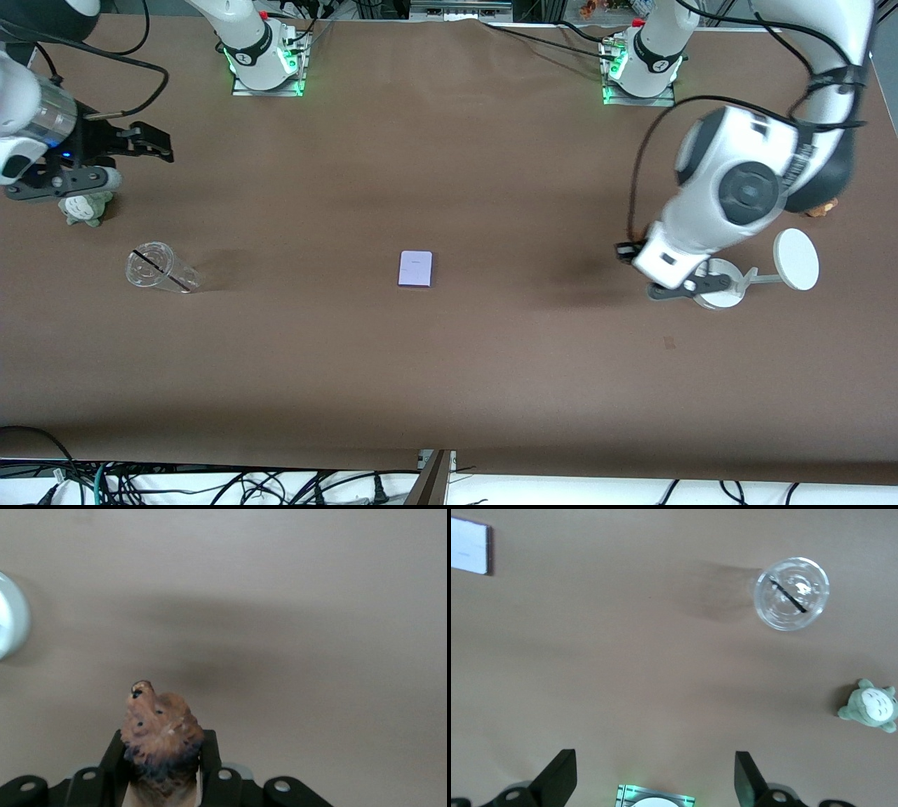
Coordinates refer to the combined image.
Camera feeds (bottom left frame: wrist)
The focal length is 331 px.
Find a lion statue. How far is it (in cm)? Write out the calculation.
Position in the image: (160, 727)
Endpoints: (125, 752), (200, 752)
Apparent size = 200 - 125 = 75 px
True size ≈ 3.0 cm
Distance = focal length · true size / apparent size = 331 · 3.0 / 75 = 13.2 cm
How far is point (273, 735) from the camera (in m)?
0.409
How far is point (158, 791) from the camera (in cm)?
12.8
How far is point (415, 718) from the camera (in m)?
0.391
